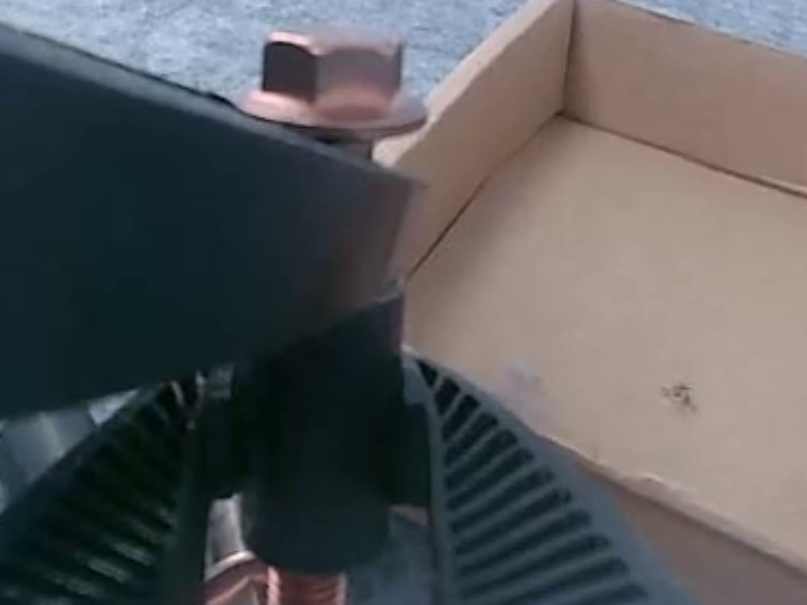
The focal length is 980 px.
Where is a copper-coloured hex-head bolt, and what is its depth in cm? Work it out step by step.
Pixel: (329, 85)
Edges: (333, 29), (333, 140)
Size in the image = 140 − 29 = 111 px
Real size ≈ 1.3 cm
Distance from the camera = focal length × real size ÷ size in the image = 980 × 1.3 ÷ 111 = 11.5 cm
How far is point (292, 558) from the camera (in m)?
0.121
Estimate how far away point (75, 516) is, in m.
0.095
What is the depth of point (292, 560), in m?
0.121
